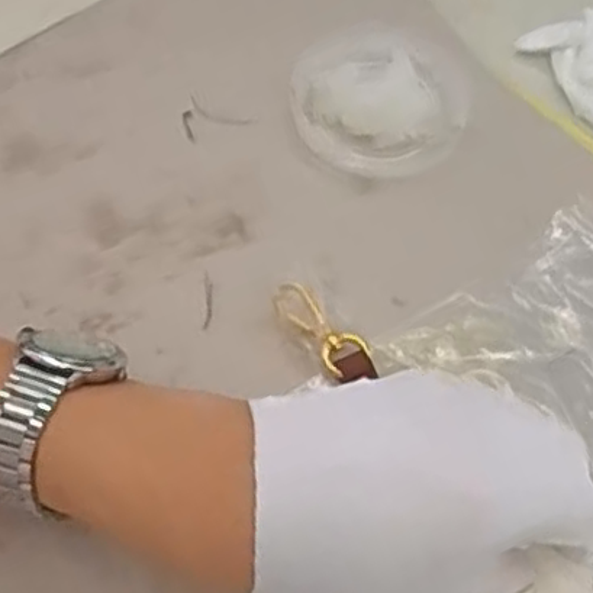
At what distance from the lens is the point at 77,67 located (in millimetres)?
498

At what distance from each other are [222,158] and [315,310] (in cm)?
11.9

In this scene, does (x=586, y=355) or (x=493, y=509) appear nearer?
(x=493, y=509)

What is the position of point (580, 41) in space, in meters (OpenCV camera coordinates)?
(0.169, -0.150, 0.515)

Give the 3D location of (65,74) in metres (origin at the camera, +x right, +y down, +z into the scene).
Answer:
(-0.126, -0.121, 0.497)

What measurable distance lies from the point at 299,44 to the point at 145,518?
0.33 metres

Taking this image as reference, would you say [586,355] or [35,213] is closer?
[586,355]

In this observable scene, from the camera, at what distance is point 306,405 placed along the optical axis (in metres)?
0.30

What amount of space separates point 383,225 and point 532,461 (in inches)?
8.00

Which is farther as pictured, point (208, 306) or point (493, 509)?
point (208, 306)

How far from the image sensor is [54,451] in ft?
0.97

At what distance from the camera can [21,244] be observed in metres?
0.45

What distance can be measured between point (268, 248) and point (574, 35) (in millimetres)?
231

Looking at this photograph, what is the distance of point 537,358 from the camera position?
409 mm

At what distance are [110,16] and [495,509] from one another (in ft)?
1.20

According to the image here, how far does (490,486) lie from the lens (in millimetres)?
273

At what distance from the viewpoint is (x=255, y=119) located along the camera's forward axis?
0.50m

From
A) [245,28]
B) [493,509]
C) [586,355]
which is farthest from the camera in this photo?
[245,28]

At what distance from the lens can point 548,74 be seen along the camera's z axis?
528 millimetres

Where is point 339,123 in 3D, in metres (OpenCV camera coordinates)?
(0.025, -0.096, 0.494)

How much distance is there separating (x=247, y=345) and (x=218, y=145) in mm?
128

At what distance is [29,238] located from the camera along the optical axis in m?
0.45

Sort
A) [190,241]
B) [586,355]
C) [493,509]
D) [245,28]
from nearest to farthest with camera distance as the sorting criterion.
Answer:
[493,509] < [586,355] < [190,241] < [245,28]
